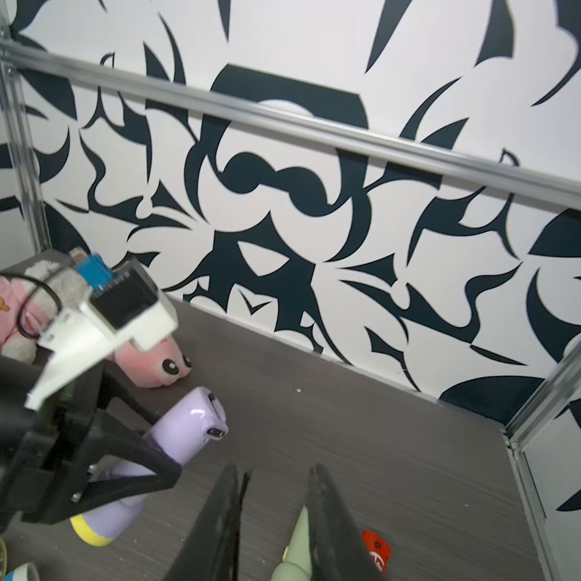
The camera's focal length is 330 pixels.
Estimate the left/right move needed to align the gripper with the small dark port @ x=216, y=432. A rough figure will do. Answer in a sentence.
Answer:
Centering the tool tip on the small dark port @ x=216, y=432 calls for a sideways translation of 5 cm to the left.
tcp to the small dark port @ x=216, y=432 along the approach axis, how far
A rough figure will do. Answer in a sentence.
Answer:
Looking down the gripper's axis, the fingertips are behind the small dark port @ x=216, y=432 by 11 cm.
